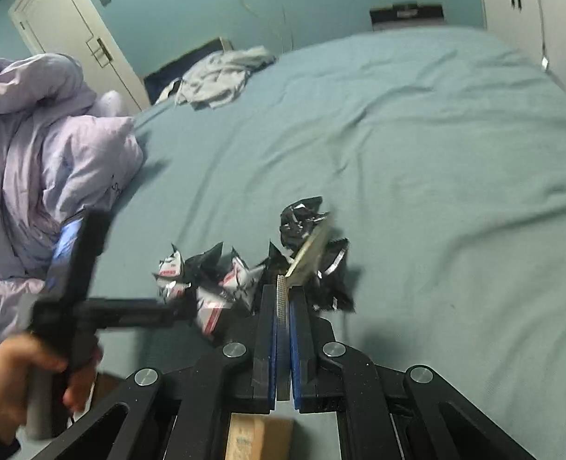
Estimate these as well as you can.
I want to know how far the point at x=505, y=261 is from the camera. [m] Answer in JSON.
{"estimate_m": 0.217}
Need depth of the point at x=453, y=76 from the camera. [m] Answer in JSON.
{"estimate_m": 0.425}
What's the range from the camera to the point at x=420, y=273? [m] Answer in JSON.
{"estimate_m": 0.251}
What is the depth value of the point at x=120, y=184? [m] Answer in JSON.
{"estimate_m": 0.557}
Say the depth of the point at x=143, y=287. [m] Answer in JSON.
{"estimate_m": 0.369}
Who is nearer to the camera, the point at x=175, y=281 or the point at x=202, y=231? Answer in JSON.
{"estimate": "point at x=175, y=281"}
